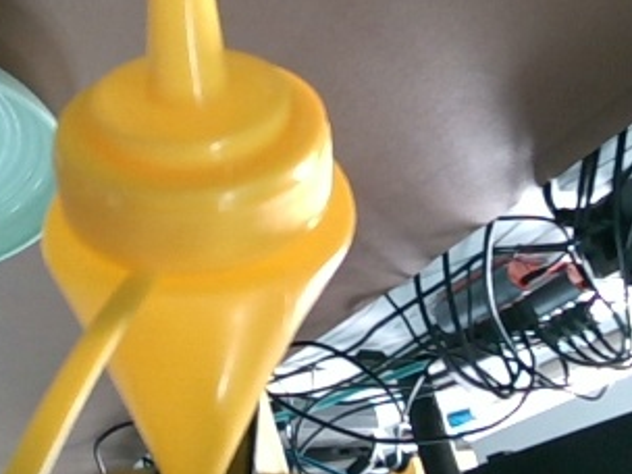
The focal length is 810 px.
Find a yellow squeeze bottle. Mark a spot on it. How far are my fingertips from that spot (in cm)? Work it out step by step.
Where the fingertips would meet: pixel (220, 441), depth ≈ 16.4 cm
Yellow squeeze bottle: pixel (200, 181), depth ≈ 10.7 cm
Ahead = object depth - fingertip depth = 10.7 - 16.4 = -5.7 cm
Right of the fingertips ≈ 0.1 cm
Down from the fingertips ≈ -5.5 cm
Straight-line distance = √(ahead² + right² + down²) = √((-5.7)² + 0.1² + (-5.5)²) = 7.9 cm
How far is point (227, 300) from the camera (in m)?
0.111
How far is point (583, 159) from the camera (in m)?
0.522
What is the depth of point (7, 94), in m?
0.299
